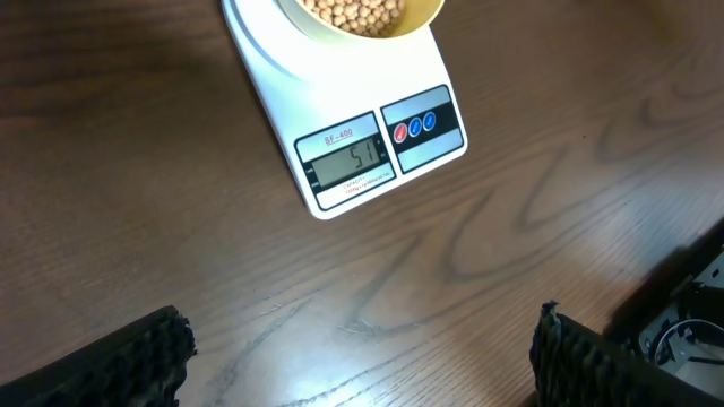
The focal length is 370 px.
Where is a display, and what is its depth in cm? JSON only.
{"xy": [355, 157], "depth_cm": 27.6}
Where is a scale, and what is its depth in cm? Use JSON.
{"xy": [360, 105], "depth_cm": 27.5}
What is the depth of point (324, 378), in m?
0.277
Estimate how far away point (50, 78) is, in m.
0.222
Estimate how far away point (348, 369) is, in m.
0.285
